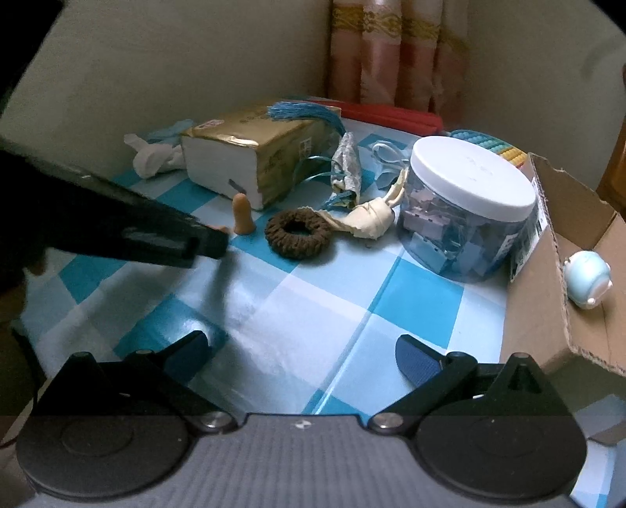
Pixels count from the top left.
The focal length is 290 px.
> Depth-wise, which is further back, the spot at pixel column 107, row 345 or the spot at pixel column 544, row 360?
spot at pixel column 107, row 345
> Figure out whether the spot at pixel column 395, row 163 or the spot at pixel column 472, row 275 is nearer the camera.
spot at pixel column 472, row 275
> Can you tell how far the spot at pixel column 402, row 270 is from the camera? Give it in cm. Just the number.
19.6
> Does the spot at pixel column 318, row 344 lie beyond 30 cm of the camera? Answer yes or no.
No
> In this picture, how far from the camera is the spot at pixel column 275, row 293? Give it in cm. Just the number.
18.0
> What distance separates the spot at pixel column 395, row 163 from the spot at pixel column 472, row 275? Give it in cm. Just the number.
12.5
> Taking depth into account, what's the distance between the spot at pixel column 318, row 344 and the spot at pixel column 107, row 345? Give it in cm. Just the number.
13.0
